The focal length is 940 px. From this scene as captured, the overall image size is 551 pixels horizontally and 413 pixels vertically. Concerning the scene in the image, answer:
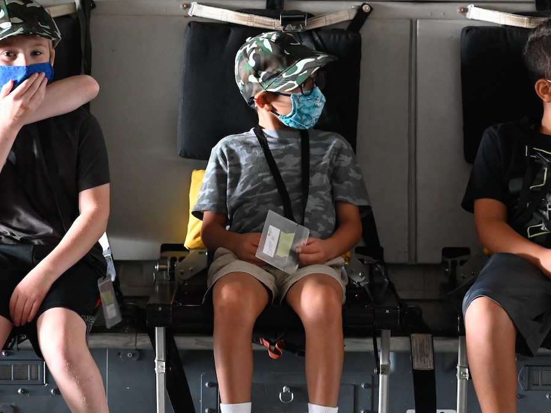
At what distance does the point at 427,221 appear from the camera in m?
3.47

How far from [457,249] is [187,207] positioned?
1018mm

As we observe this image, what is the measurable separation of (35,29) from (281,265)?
0.99 m

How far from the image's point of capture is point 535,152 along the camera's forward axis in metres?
3.06

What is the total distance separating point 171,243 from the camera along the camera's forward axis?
3456mm

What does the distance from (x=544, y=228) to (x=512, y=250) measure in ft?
0.59

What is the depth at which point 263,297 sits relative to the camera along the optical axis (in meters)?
2.75

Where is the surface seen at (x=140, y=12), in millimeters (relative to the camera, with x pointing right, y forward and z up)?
(-506, 3527, 726)

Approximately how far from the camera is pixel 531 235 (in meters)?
3.00

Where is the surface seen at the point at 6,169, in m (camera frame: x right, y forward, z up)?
(-0.79, 2.79, 0.11)

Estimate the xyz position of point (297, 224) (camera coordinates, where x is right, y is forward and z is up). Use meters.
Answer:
(0.07, 2.87, -0.06)

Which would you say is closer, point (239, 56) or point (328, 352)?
point (328, 352)

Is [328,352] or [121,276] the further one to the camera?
[121,276]

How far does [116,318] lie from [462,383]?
3.58 ft

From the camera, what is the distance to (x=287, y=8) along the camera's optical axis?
11.5ft

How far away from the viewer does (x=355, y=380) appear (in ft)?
10.1

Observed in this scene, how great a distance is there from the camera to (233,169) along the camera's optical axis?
3073mm

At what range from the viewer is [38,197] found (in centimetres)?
280

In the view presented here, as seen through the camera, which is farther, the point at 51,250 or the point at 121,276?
the point at 121,276

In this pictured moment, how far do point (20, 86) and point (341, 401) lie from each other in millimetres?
1418

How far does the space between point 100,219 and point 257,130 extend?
0.65 metres
